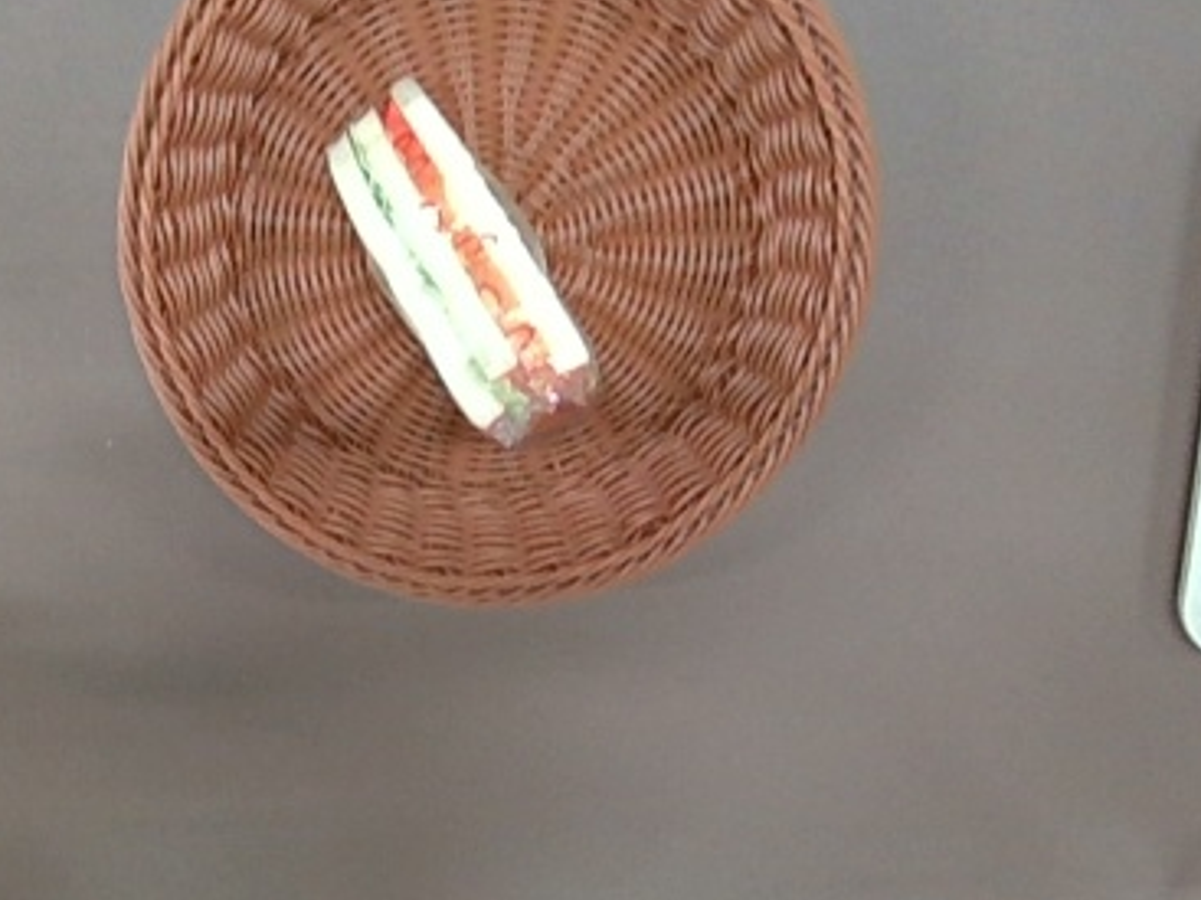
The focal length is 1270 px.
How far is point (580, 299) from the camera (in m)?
0.541
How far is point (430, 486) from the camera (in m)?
0.568
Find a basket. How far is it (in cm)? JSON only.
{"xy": [626, 47], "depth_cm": 50.5}
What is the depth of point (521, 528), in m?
0.558
